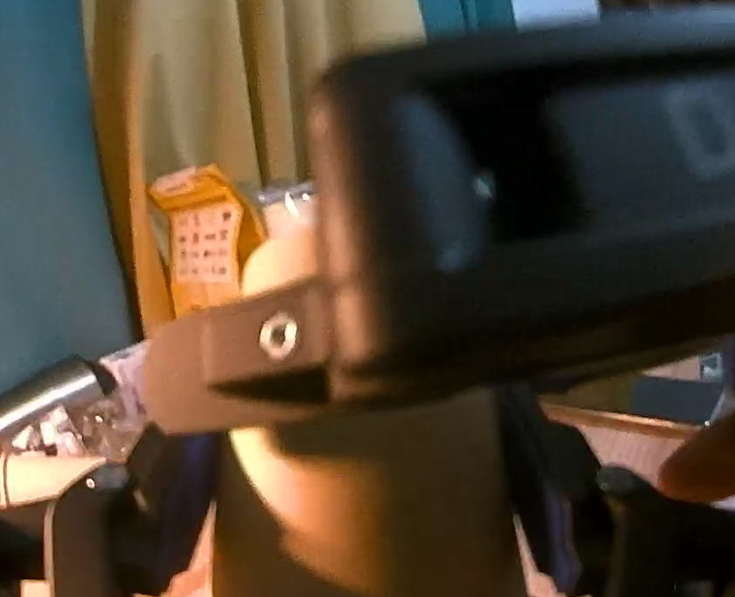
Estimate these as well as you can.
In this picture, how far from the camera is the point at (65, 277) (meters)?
0.533 meters

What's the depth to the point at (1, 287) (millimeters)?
463 millimeters

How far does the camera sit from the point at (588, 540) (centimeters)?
7.1 centimeters

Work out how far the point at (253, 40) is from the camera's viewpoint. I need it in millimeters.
730 millimeters

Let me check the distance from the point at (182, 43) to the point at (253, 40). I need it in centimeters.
13.7 centimeters

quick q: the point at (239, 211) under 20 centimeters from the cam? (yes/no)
No

